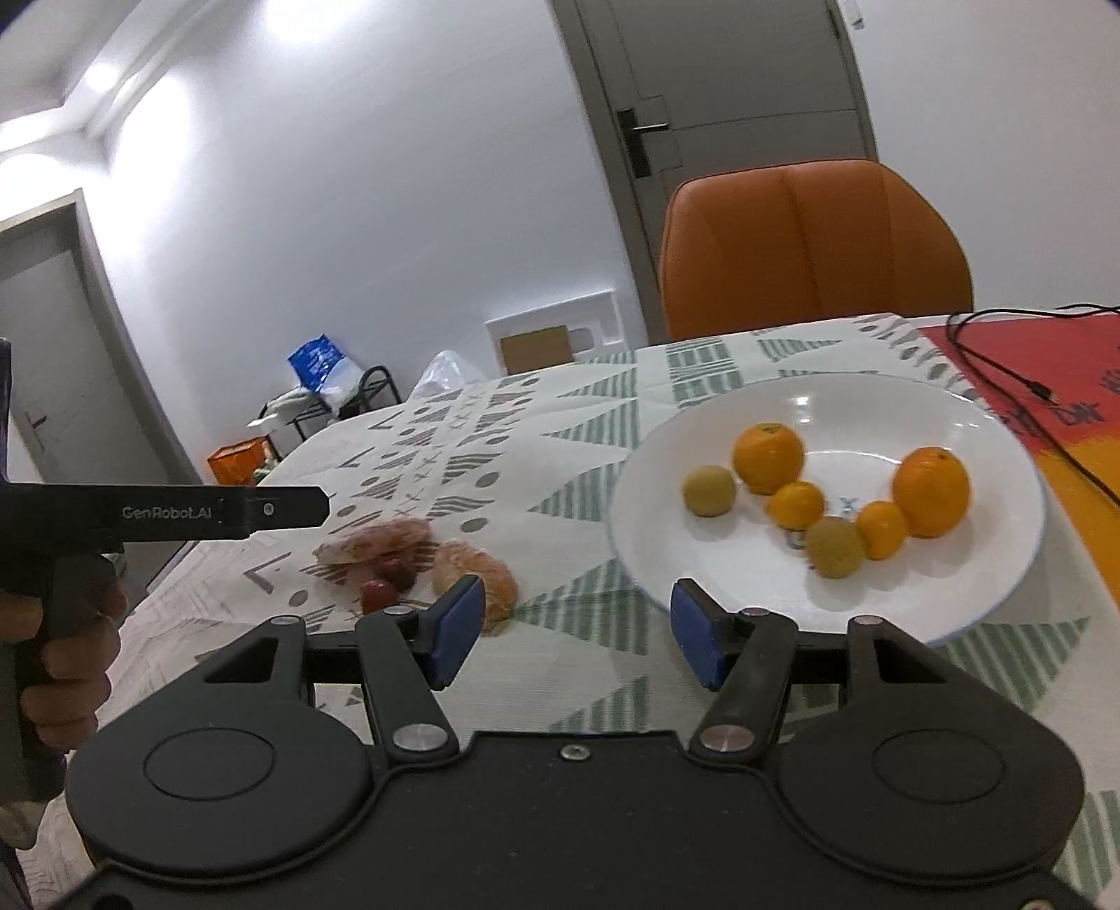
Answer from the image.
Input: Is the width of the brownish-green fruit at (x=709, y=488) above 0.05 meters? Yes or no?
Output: No.
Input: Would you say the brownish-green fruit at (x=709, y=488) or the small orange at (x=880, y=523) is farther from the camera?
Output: brownish-green fruit
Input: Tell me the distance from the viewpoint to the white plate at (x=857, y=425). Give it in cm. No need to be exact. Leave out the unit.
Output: 26
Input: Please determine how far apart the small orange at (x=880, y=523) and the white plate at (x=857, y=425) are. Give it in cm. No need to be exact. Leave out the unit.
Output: 9
